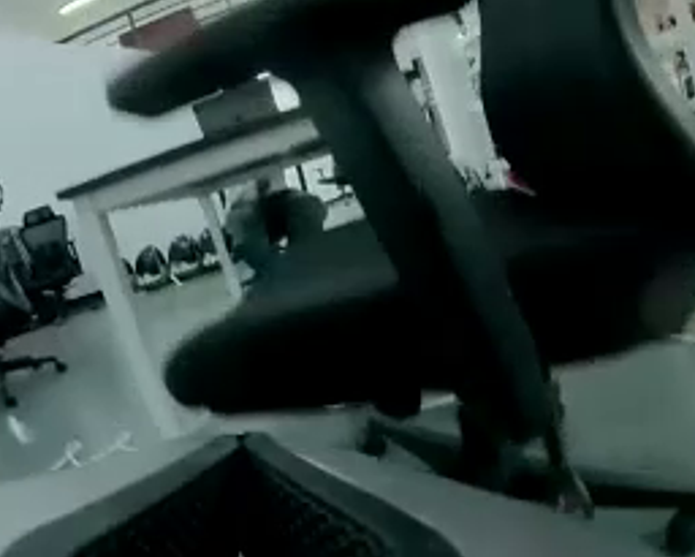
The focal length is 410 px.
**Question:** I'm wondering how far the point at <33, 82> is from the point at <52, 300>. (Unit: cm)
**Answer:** I'd say 221.2 centimeters.

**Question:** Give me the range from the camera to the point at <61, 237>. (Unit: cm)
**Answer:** The point at <61, 237> sits about 323.7 centimeters away.

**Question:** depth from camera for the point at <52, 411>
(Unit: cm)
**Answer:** Maybe 138.0 centimeters.

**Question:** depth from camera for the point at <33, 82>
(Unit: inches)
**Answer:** Estimated at 117.4 inches.

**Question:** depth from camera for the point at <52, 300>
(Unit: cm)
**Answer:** I'd estimate 319.6 centimeters.

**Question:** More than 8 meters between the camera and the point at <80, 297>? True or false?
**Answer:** false

